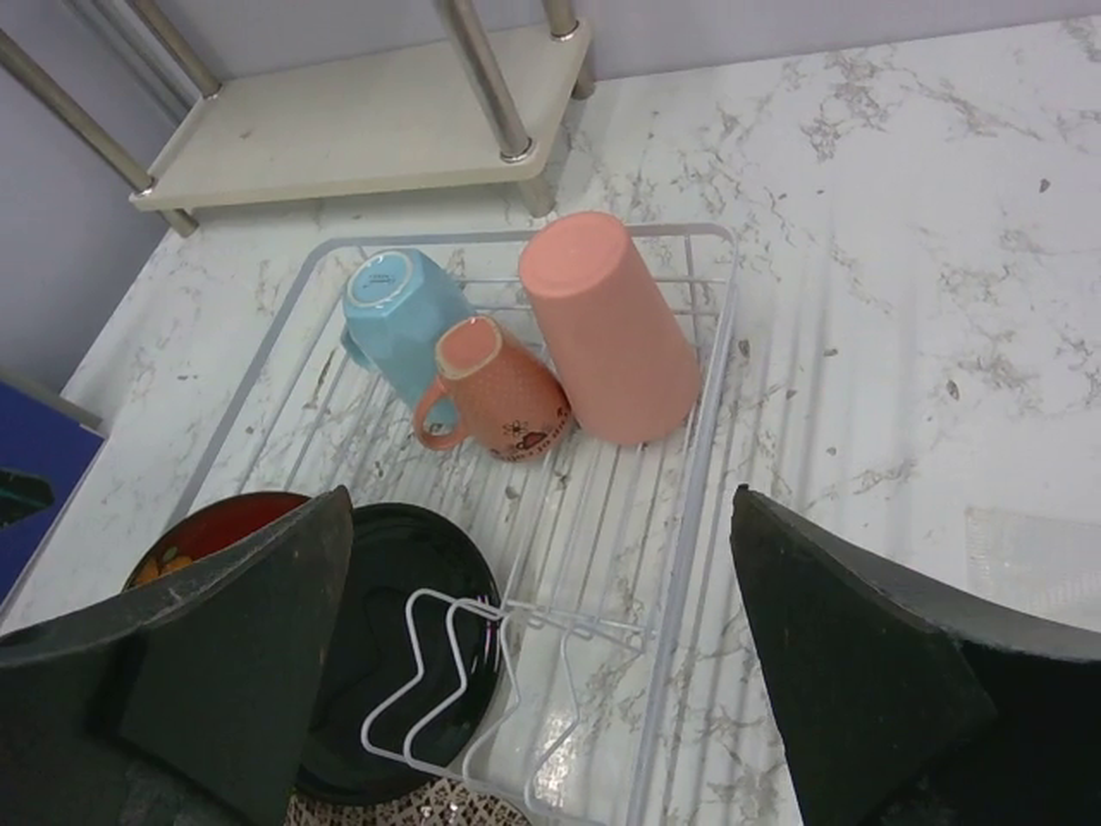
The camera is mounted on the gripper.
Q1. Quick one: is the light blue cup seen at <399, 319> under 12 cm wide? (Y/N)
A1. Y

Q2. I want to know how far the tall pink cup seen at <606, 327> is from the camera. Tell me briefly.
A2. Approximately 34.8 cm.

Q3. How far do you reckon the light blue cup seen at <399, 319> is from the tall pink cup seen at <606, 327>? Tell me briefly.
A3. I'd say 13.5 cm.

